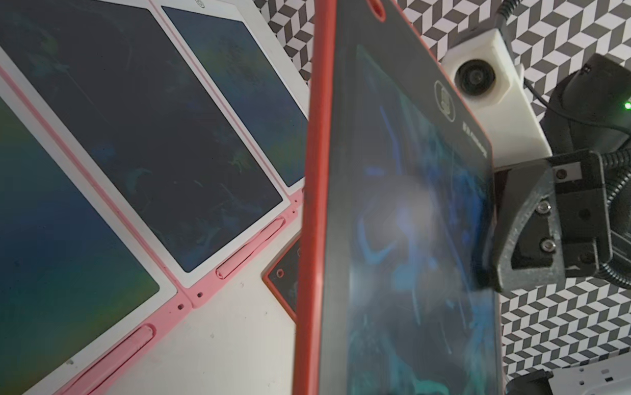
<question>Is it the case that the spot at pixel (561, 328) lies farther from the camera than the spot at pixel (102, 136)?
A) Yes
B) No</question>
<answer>A)</answer>
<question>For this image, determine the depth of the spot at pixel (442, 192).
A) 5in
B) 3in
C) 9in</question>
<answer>A)</answer>
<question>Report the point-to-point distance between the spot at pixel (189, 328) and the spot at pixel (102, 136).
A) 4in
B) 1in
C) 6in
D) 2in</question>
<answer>C)</answer>
